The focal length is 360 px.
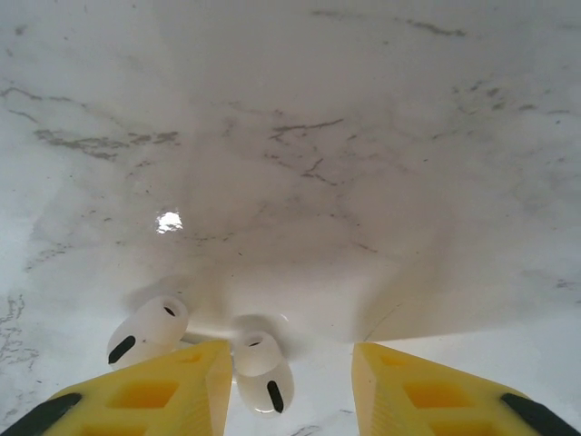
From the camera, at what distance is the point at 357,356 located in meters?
0.088

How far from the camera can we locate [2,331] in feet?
0.355

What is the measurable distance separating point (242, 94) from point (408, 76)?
3.0 cm

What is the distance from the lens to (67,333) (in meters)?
0.107

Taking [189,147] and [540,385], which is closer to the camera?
[189,147]

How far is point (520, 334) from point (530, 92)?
0.065 meters

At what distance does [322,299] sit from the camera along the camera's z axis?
9.2 cm

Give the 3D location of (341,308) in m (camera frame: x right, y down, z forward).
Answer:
(0.013, 0.023, 0.093)

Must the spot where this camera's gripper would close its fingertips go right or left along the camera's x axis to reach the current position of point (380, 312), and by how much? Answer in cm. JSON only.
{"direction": "right", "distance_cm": 2.3}

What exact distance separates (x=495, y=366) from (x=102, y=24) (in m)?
0.126

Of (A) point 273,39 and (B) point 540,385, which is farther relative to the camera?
(B) point 540,385

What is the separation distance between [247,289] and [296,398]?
0.049 meters

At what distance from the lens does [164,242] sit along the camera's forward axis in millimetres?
86

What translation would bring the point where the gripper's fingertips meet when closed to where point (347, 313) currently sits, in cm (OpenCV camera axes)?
(1.5, -1.1, 0.1)

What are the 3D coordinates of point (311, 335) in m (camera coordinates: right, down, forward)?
(0.006, 0.032, 0.100)

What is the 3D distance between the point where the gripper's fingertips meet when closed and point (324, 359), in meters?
0.016

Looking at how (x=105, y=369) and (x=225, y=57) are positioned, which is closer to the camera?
(x=225, y=57)

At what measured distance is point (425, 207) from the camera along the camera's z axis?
76 millimetres

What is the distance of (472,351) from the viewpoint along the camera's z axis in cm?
10.0

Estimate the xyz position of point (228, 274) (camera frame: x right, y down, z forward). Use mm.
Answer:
(-16, 14, 90)

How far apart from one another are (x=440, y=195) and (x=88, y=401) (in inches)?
3.02

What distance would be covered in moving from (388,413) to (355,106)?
5.5cm

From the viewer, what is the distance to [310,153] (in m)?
0.071

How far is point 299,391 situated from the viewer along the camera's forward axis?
0.115 meters

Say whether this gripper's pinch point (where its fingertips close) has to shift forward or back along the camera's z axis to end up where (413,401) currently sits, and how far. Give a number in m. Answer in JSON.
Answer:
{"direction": "back", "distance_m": 0.023}
